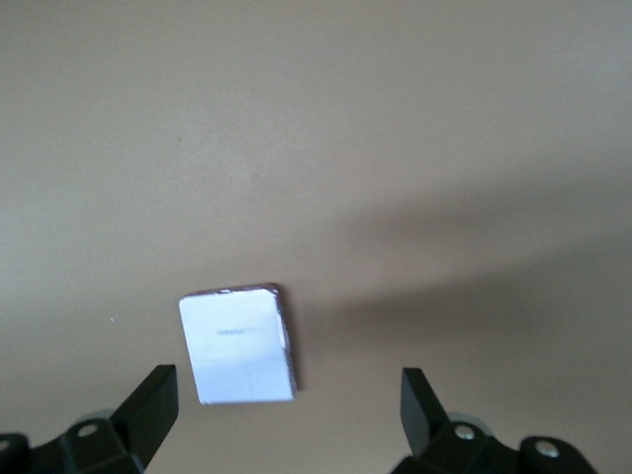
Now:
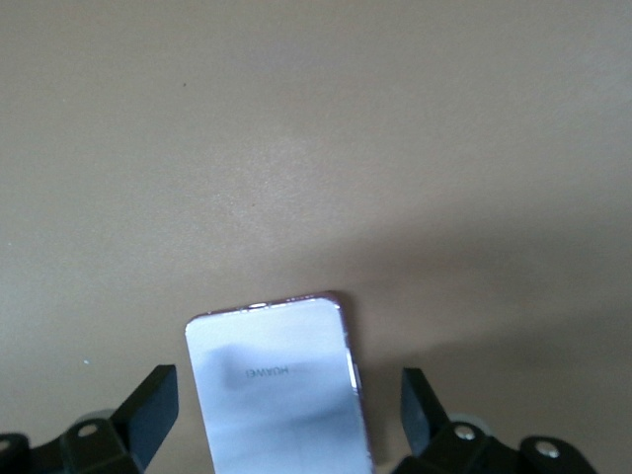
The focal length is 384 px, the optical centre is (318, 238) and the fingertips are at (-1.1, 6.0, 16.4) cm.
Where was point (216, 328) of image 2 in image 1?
[199, 304]
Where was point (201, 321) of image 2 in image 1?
[189, 299]
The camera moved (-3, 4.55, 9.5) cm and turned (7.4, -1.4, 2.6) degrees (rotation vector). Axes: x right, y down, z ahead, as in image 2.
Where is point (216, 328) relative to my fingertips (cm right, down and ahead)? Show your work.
Match in image 1: (199, 304)
Lens distortion: small
Without the rotation = (199, 304) rotated by (-7.4, 1.4, -2.6) degrees = (210, 361)
Shift in y = 361 - 328 = 33 px
Pixels from centre = 361 - 238 = 123 px
Depth = (focal length · move down - pixels from centre · move ahead) / shift = (384 · 4.55 - 123 · 9.5) / 33 = (1747.2 - 1168.5) / 33 = 578.7 / 33 = 17.5 cm
Right of the camera = (x - centre x) · depth / focal length = (216 - 318) · 17.5 / 384 = -4.6 cm
Down from the camera = (y - centre y) · depth / focal length = (328 - 238) · 17.5 / 384 = 4.1 cm
Offset = (right, down, depth) - fingertips = (-4.6, 4.1, 17.5) - (-1.1, 6.0, 16.4) = (-3.5, -1.9, 1.1) cm
Between the fingers? maybe
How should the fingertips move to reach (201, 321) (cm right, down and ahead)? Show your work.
Match in image 1: (189, 299)
Lens distortion: small
Without the rotation = (189, 299) rotated by (-7.4, 1.4, -2.6) degrees = (200, 356)
Shift in y = 356 - 321 = 35 px
Pixels from centre = 356 - 238 = 118 px
Depth = (focal length · move down - pixels from centre · move ahead) / shift = (384 · 4.55 - 118 · 9.5) / 35 = (1747.2 - 1121) / 35 = 626.2 / 35 = 17.9 cm
Right of the camera = (x - centre x) · depth / focal length = (201 - 318) · 17.9 / 384 = -5.5 cm
Down from the camera = (y - centre y) · depth / focal length = (321 - 238) · 17.9 / 384 = 3.9 cm
Offset = (right, down, depth) - fingertips = (-5.5, 3.9, 17.9) - (-1.1, 6.0, 16.4) = (-4.4, -2.1, 1.5) cm
Between the fingers? no
